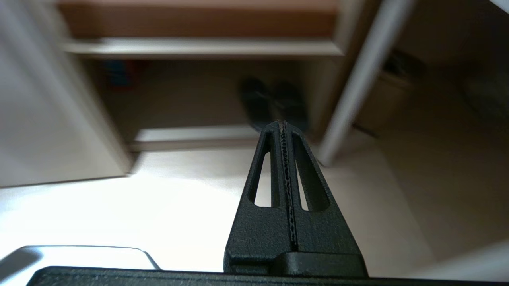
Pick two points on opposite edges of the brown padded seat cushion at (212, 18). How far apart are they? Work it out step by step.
Actual size: about 65.5 cm
Edges: (64, 18), (335, 18)
Size in pixels = 335 - 64 = 271 px
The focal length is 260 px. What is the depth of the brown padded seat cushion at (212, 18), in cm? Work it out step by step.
Depth = focal length * actual size / size in pixels = 260 * 65.5 / 271 = 62.8 cm
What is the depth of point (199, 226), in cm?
80.4
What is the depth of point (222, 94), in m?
1.054
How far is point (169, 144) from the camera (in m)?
0.928
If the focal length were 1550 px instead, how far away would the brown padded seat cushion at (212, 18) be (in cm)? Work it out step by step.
Depth = focal length * actual size / size in pixels = 1550 * 65.5 / 271 = 374.6 cm
